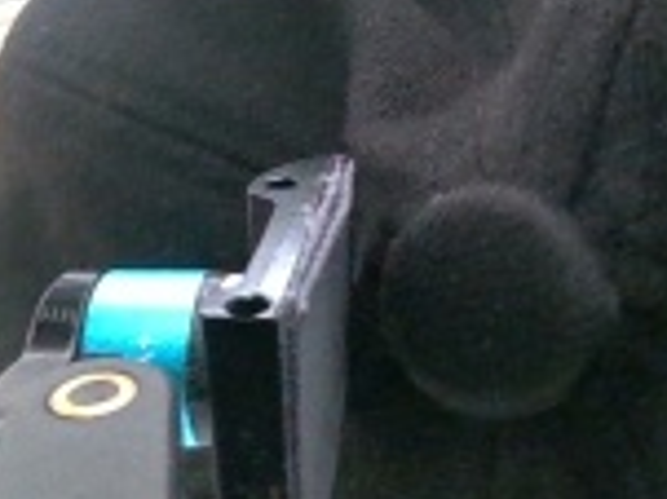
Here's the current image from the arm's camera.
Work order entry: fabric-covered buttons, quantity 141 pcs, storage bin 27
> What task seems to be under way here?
Possibly handling or inspecting a dark garment
> Quick one: depth of the top button at (496, 302)? Tell me briefly.
Close to 9.8 cm.
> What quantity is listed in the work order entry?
141 pcs
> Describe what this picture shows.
A blurry close-up shows a black and bright blue mechanical part beside dark fabric with a round, fabric-covered button.
> For my depth test, please say which of point (404, 90) and point (417, 271) is the farther object. Tell me briefly.
Farther: point (404, 90)
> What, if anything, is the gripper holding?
The gripper does not appear to be holding anything.
> How far from the camera would you say point (183, 6) is? Answer in a sentence.
Its depth is about 15.5 cm.
> What distance separates point (262, 439) from the camera? Answer in a sentence.
The camera is 8.6 cm from point (262, 439).
